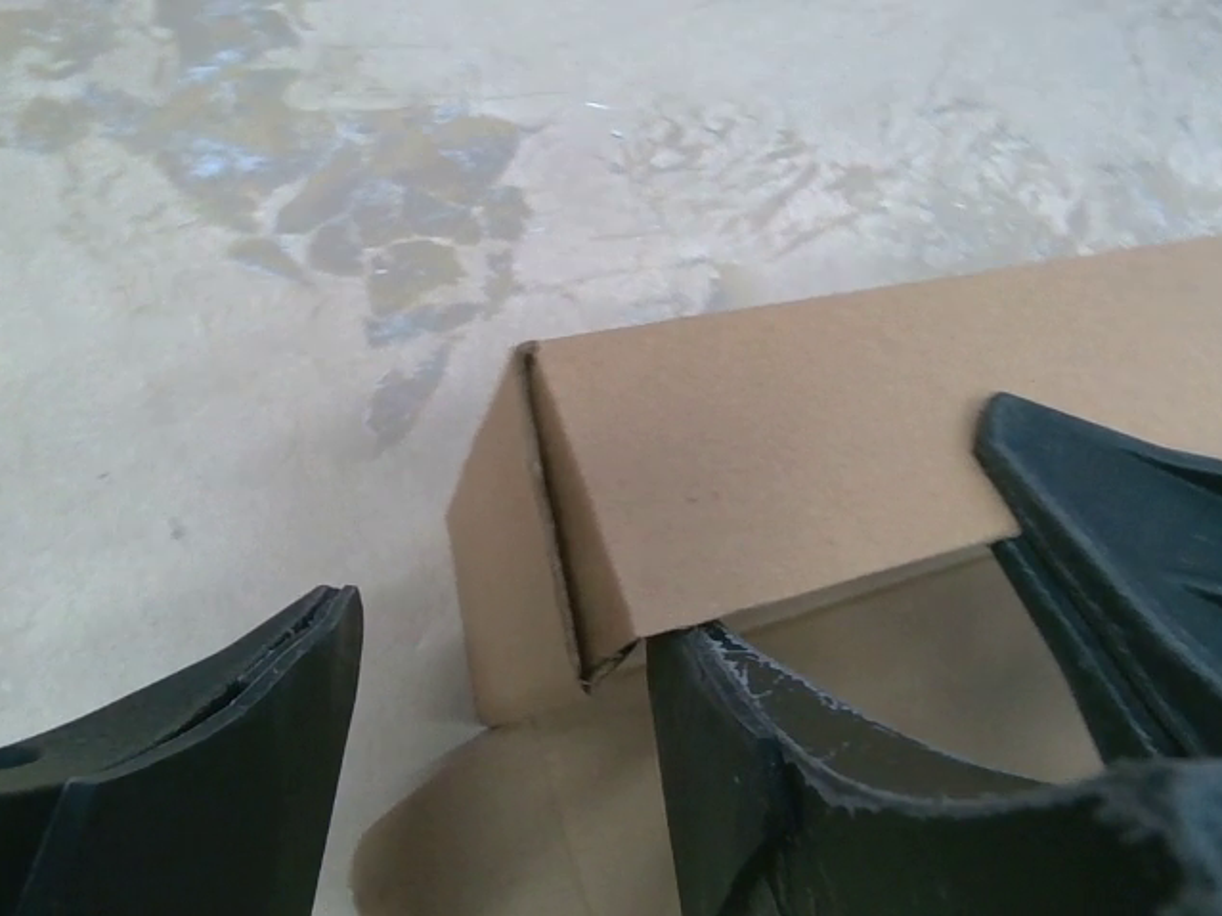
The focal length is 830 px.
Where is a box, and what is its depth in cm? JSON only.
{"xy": [718, 469], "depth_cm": 12.2}
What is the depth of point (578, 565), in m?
0.122
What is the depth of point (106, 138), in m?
0.225
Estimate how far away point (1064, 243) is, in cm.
29.6
